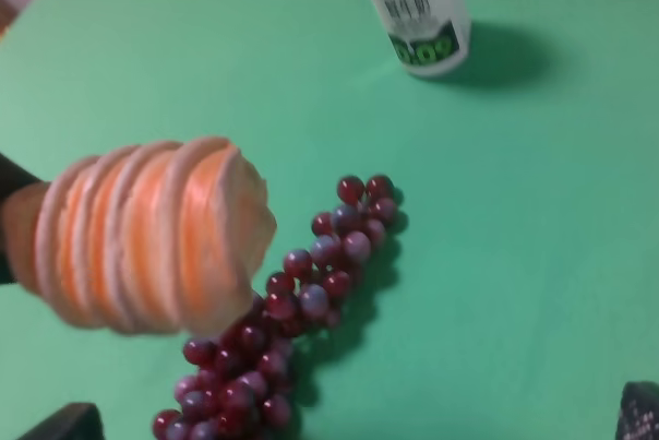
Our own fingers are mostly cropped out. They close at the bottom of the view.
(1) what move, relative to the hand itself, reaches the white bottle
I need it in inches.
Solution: Right: 2.2in, up: 1.8in and forward: 15.2in.
